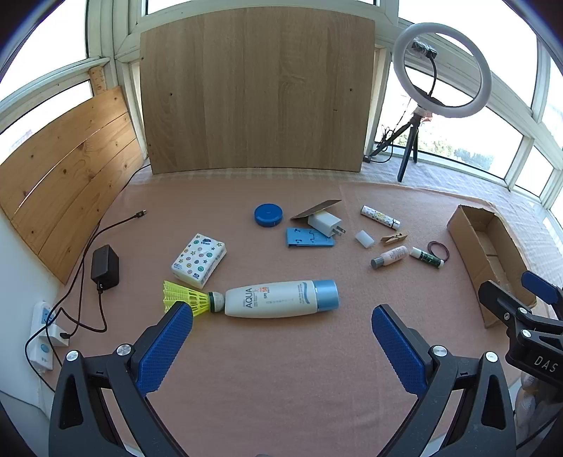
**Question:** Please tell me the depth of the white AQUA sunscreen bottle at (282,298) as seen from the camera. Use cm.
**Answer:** 25.4

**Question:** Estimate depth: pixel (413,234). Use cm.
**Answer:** 36.7

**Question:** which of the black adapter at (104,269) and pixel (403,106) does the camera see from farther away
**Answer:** pixel (403,106)

